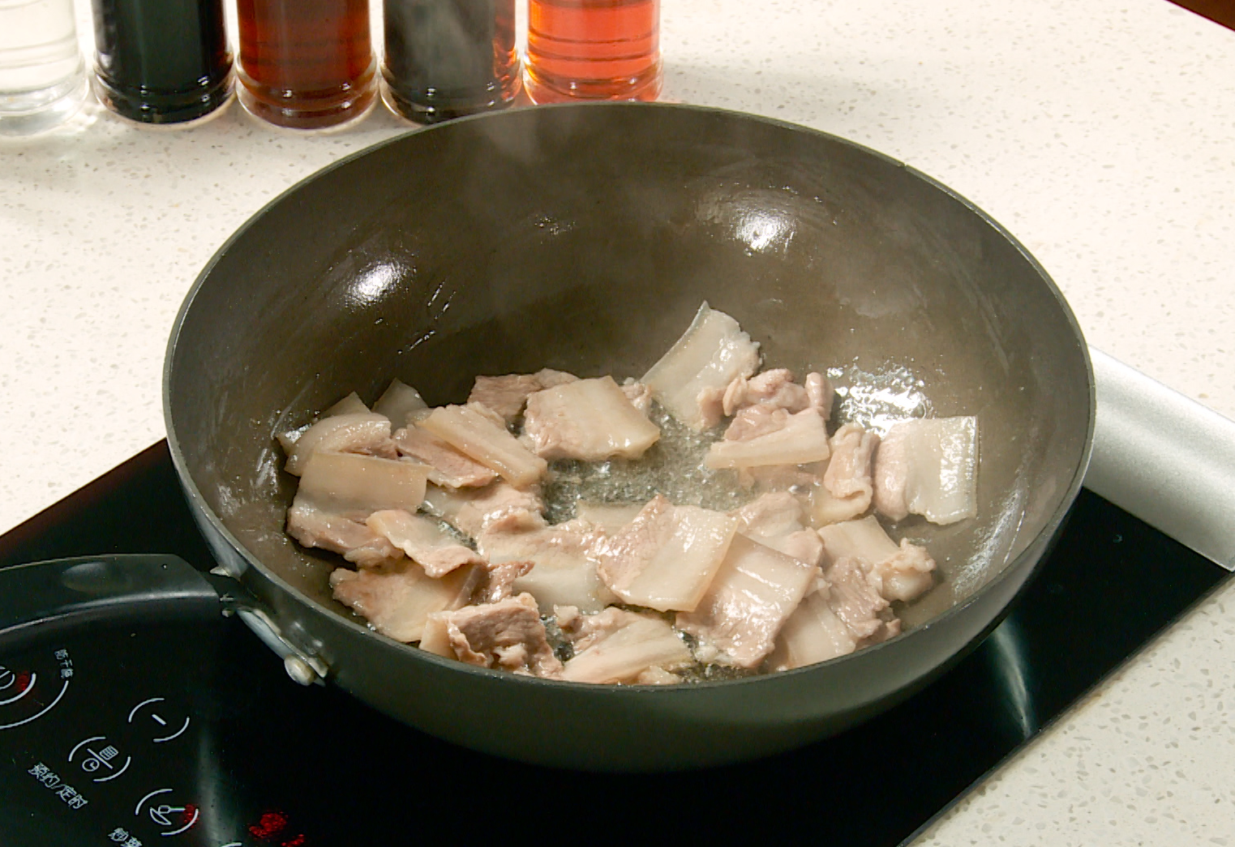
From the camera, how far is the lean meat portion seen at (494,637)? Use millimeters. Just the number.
660
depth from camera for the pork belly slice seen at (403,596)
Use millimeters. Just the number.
693
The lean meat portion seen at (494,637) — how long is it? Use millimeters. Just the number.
44
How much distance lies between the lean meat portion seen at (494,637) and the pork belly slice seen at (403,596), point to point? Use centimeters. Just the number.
5
